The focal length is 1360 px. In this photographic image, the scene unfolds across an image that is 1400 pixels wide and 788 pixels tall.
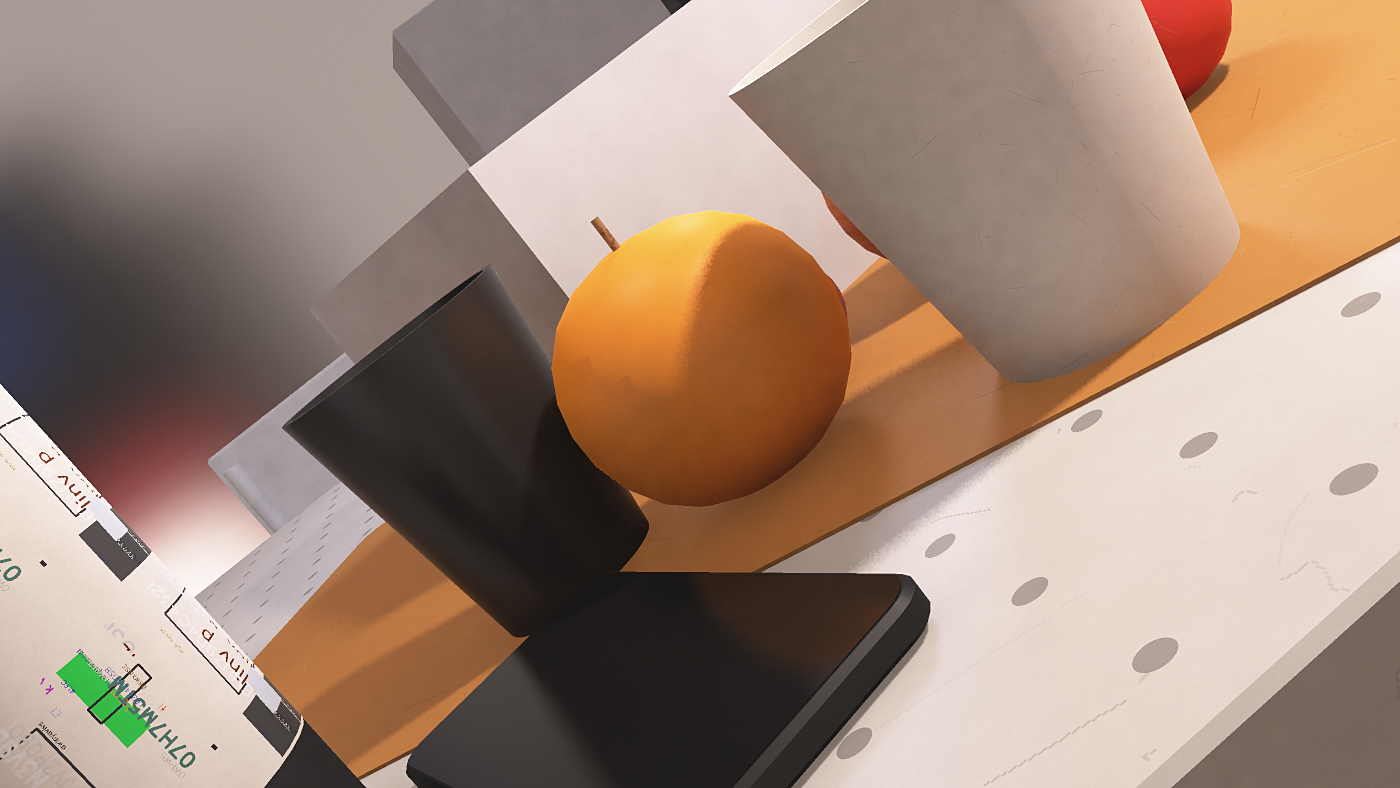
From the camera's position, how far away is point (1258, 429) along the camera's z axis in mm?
232

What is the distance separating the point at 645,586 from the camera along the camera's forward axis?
34.4 centimetres

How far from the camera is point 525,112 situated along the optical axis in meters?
3.302

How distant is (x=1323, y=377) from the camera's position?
0.762 feet

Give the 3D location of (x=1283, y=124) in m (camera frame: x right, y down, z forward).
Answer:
(0.150, -0.069, 0.351)

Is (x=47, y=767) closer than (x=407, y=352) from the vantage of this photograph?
Yes

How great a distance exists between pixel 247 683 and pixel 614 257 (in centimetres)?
14.0

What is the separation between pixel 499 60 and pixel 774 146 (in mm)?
2902

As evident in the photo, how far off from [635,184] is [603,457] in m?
0.154

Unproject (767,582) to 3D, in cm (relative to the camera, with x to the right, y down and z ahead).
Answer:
(1.4, 4.0, 29.2)

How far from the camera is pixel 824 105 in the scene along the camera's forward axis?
282 mm

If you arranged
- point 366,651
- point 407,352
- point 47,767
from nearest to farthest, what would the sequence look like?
point 47,767 < point 407,352 < point 366,651

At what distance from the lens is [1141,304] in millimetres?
291

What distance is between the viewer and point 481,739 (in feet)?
1.074

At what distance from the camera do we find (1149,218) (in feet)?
0.939

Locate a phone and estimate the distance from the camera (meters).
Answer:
(679, 683), 0.277 meters

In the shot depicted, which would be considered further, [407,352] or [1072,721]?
[407,352]

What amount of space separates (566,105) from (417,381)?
0.478 ft
